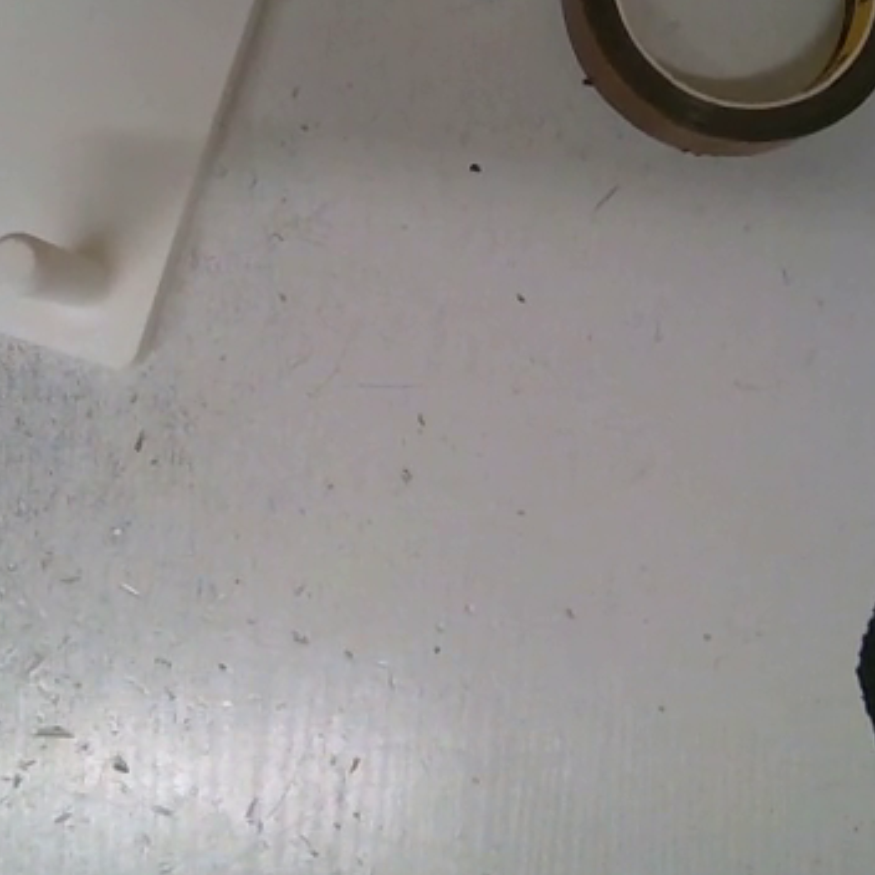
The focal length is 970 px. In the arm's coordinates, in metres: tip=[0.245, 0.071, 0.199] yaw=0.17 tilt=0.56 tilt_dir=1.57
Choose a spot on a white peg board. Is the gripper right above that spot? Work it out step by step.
White peg board: at (21, 43)
Spot straight below the gripper: (335, 477)
Error right in the picture ≈ -0.088 m
Error up in the picture ≈ 0.121 m
Picture right, in the arm's axes = (cos(yaw), sin(yaw)) = (cos(0.17), sin(0.17)) = (0.986, 0.169)
Picture up, in the arm's axes = (-sin(yaw), cos(yaw)) = (-0.169, 0.986)
Move = error right × picture right + error up × picture up = -0.088 × (0.986, 0.169) + 0.121 × (-0.169, 0.986) = (-0.107, 0.104) m
New position = tip + move = (0.245, 0.071) + (-0.107, 0.104) = (0.138, 0.175) m
Length of the move = √((-0.107)² + 0.104²) = 0.149 m
Lined up (within 0.02 m)? 0.149 ≥ 0.02, so no
